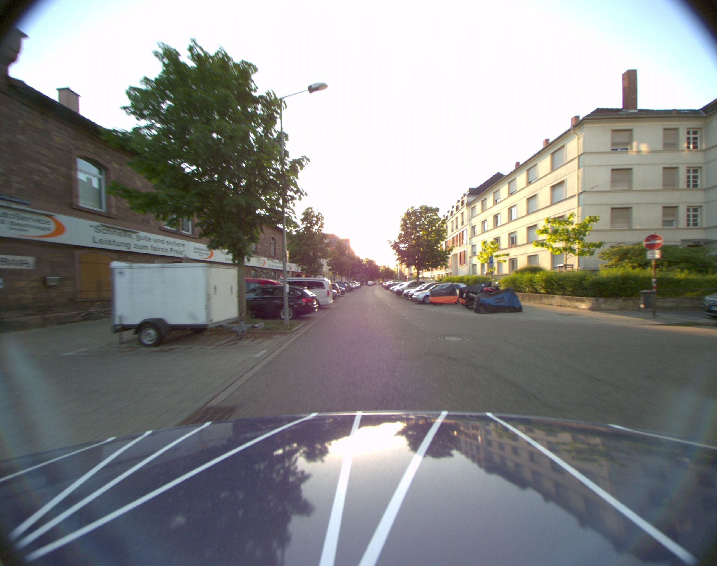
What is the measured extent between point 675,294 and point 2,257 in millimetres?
25156

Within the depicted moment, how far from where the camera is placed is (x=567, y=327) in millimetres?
9014

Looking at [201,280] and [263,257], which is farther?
[263,257]

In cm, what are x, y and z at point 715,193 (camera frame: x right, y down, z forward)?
(2659, -689, 1884)

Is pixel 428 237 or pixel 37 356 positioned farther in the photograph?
pixel 428 237

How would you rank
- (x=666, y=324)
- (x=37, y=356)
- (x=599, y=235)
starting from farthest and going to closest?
(x=599, y=235) > (x=666, y=324) > (x=37, y=356)

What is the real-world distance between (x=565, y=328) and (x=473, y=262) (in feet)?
110

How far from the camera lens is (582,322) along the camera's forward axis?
984 centimetres

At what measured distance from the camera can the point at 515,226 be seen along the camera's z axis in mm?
28663

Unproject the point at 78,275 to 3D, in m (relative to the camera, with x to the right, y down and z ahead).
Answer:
(-10.64, -0.41, 9.52)

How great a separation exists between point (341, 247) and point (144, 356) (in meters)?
41.5

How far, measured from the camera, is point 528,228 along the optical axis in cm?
2653

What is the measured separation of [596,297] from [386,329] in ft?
33.8

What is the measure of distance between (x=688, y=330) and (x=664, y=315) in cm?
294

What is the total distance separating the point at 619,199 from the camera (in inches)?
771

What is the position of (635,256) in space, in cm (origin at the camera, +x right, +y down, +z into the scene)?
(1662, -180, 1519)

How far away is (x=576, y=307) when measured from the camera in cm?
1225

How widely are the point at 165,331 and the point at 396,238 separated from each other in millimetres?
21096

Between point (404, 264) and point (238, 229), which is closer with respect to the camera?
point (238, 229)

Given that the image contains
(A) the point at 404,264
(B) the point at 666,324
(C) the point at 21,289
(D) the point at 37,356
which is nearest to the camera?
(D) the point at 37,356

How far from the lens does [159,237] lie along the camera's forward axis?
13.1 m

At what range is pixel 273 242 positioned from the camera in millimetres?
28120

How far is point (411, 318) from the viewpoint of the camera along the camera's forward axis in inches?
457
